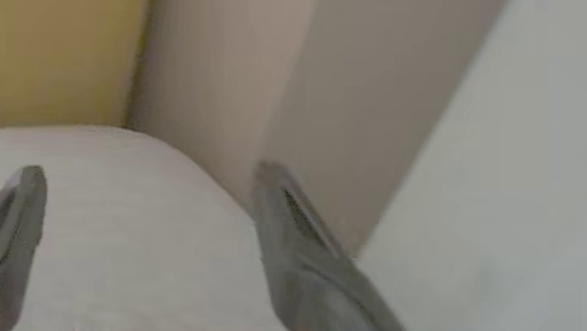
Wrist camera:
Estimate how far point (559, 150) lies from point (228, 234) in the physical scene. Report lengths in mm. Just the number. 346
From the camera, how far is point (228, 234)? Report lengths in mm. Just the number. 356
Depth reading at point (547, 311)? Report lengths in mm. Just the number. 581
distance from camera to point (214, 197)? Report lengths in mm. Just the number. 387
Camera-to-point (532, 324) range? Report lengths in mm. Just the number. 593
